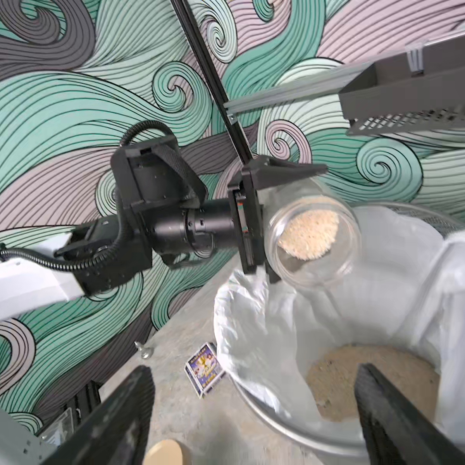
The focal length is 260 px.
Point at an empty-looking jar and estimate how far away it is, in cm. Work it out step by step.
Pixel: (299, 197)
Edge pixels: (264, 243), (356, 222)
Size in pixels = √((356 - 264)² + (243 - 222)²) = 94 px
True size ≈ 7.7 cm
Distance from the camera = focal length · true size / size in pixels = 260 · 7.7 / 94 = 21.3 cm
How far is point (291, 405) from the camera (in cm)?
20.7
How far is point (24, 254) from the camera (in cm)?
24.3
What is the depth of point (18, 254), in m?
0.24
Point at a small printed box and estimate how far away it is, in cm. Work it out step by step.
Pixel: (203, 370)
Edge pixels: (196, 352), (213, 385)
Size in pixels = √((213 - 196)² + (385 - 352)²) = 37 px
True size ≈ 8.7 cm
Distance from the camera = focal length · true size / size in pixels = 260 · 8.7 / 37 = 61.1 cm
